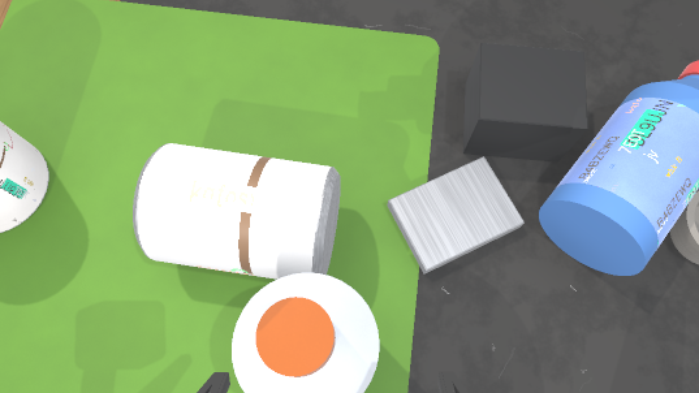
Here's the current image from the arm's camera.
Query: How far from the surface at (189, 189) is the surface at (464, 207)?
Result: 0.18 m.
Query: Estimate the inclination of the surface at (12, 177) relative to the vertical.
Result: 0°.
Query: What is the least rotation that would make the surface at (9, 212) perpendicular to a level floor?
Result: 0°.
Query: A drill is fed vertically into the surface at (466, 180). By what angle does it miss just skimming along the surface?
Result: 90°.
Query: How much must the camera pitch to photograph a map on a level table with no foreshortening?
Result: 21°.
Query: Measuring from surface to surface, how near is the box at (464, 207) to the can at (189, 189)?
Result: 0.03 m.
